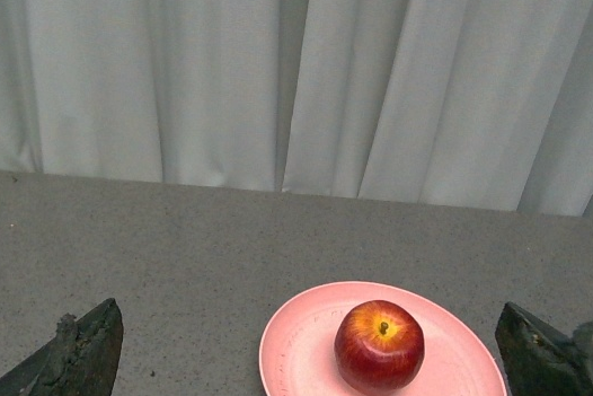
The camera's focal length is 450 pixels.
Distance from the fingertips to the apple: 303 millimeters.
